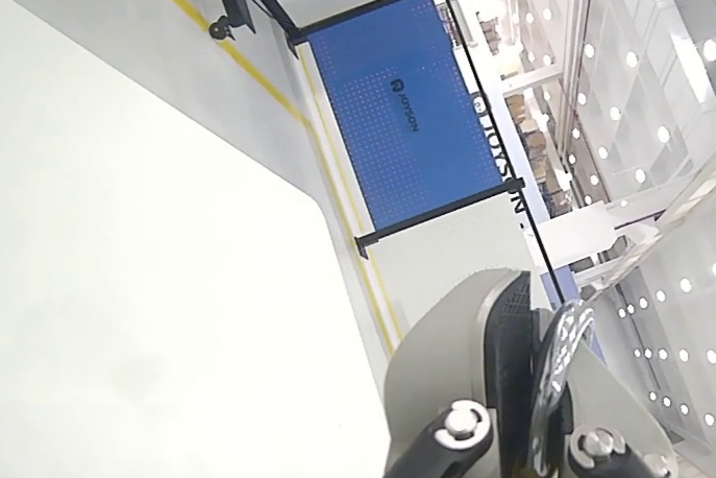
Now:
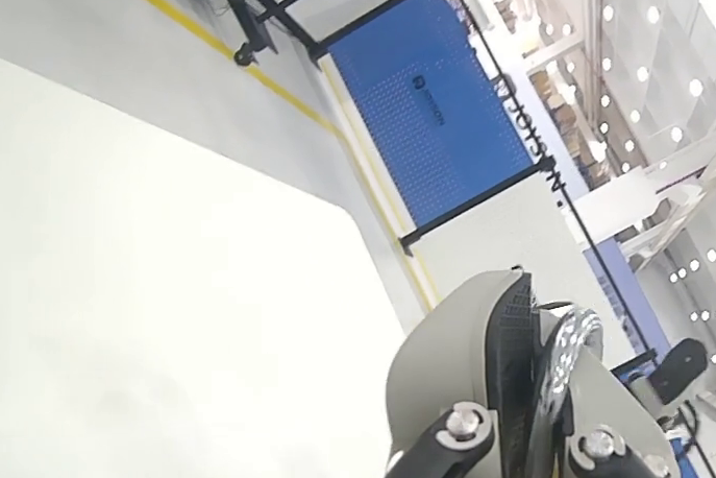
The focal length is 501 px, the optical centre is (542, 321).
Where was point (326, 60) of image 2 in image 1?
[304, 47]
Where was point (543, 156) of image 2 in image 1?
[511, 177]
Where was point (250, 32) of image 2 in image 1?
[230, 7]
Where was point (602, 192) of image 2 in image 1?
[564, 221]
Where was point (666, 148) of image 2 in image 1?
[629, 187]
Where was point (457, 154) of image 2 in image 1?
[426, 163]
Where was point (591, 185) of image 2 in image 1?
[553, 212]
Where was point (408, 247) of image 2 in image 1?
[363, 249]
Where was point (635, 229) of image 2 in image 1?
[590, 260]
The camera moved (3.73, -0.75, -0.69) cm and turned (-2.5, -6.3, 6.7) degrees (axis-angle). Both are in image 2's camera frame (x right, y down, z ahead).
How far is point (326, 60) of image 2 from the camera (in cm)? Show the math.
Same point in image 1: (304, 47)
Lens distortion: too large to triangulate
Depth: about 337.6 cm
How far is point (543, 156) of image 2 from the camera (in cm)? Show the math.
Same point in image 1: (511, 177)
Lens distortion: small
Without the rotation = (511, 177) rotated by (2.5, 6.3, -6.7) degrees = (548, 155)
Disparity in x = 548 - 543 = 5 px, too small to triangulate
Depth: about 327.0 cm
